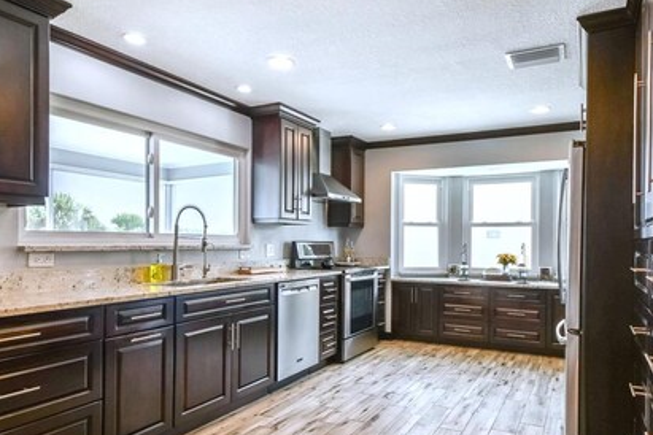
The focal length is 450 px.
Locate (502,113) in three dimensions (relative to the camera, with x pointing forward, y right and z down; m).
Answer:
(4.28, 1.76, -1.03)

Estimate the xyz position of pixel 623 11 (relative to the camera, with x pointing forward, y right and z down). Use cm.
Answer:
(222, 157, -108)

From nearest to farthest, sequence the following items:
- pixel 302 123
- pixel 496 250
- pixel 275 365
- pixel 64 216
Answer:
pixel 64 216, pixel 275 365, pixel 302 123, pixel 496 250

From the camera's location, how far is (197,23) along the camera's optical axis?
8.92 feet

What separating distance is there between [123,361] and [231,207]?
6.52 ft

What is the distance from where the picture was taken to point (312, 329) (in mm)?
4020

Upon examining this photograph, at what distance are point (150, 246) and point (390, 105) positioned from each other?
239cm

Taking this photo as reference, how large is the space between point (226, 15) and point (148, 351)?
1.93 m

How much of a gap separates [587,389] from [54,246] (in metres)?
3.13

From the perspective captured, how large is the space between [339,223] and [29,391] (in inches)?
147

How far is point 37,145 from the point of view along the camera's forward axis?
2.52 metres

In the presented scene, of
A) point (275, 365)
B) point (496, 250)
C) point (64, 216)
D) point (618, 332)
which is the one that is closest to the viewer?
point (618, 332)

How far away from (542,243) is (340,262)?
2477 millimetres

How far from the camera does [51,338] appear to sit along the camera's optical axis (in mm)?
2188

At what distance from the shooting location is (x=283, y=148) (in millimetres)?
4347

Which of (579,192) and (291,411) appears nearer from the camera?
(579,192)

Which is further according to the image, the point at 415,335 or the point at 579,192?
the point at 415,335

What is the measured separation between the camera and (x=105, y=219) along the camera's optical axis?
3.25 m

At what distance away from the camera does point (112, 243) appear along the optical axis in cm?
314

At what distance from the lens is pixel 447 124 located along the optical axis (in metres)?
4.81

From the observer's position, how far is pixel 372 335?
501 cm

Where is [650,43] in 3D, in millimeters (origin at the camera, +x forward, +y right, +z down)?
(1624, 1263, -678)

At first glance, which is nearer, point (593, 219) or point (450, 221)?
point (593, 219)
